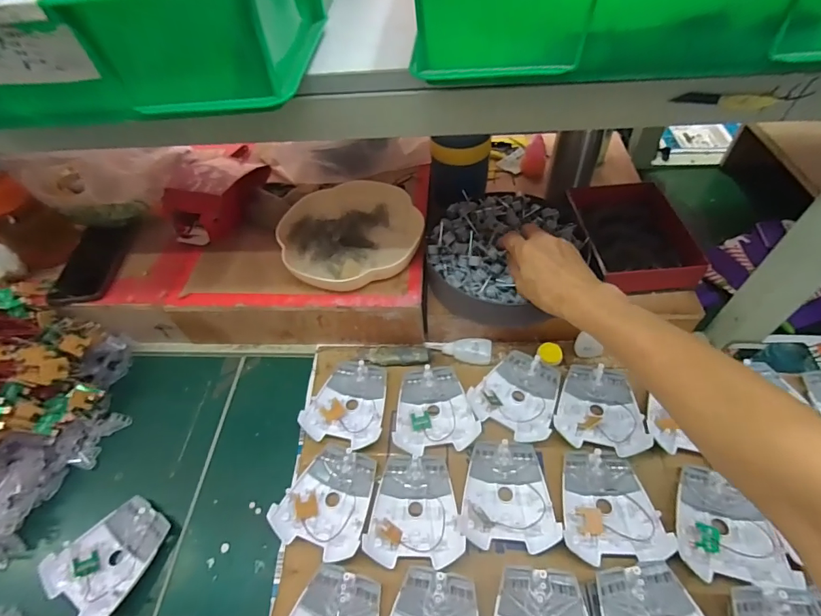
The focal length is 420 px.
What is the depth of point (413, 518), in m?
0.45
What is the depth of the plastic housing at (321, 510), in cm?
46.4
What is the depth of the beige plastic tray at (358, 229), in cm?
59.3
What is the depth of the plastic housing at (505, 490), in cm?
45.6
